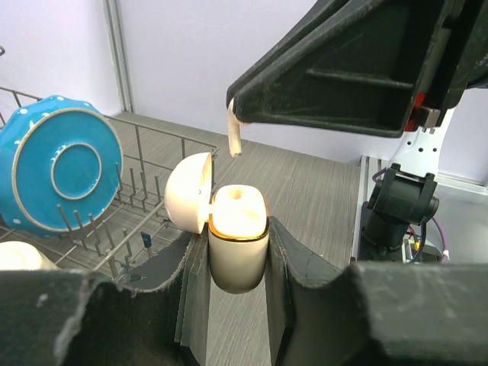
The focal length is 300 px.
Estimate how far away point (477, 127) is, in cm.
63.3
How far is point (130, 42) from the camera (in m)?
0.84
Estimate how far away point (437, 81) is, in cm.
13.8
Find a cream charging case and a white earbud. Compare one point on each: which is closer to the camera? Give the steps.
Cream charging case: pixel (238, 229), depth ≈ 10.4 cm
White earbud: pixel (235, 138), depth ≈ 14.4 cm
Depths: 10.4 < 14.4
Answer: cream charging case
